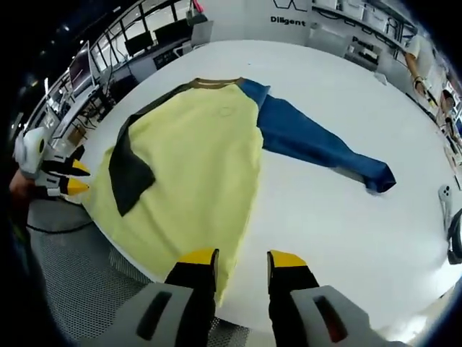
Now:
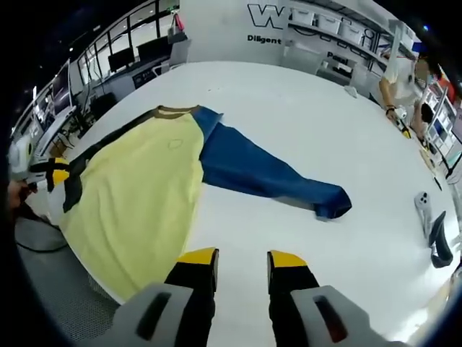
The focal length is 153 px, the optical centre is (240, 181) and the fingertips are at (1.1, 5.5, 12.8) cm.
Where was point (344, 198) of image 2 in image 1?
[389, 174]
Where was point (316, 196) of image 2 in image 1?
[366, 170]
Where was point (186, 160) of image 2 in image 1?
[245, 126]
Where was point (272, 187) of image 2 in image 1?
[329, 157]
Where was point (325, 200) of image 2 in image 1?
[373, 174]
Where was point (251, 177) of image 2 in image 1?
[310, 146]
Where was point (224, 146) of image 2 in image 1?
[278, 116]
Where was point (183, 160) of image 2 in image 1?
[241, 126]
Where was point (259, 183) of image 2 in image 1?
[318, 152]
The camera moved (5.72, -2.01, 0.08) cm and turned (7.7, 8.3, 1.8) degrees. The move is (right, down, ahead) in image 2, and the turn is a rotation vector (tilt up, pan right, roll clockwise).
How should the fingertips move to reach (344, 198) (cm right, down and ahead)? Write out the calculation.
In image 1: (389, 174)
Lens distortion: too large to triangulate
Estimated depth ≈ 18.7 cm
Right of the camera ≈ 15.4 cm
Down from the camera ≈ 2.6 cm
From the fingertips = (right, down, depth) − fingertips = (15.4, 2.6, 18.7) − (1.1, 5.5, 12.8) = (14.3, -2.9, 5.9) cm
Would the fingertips close on that exact spot? no
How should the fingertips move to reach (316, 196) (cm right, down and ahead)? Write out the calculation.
In image 1: (366, 170)
Lens distortion: too large to triangulate
Estimated depth ≈ 20.1 cm
Right of the camera ≈ 11.1 cm
Down from the camera ≈ 2.3 cm
From the fingertips = (right, down, depth) − fingertips = (11.1, 2.3, 20.1) − (1.1, 5.5, 12.8) = (10.0, -3.2, 7.3) cm
Would the fingertips close on that exact spot? no
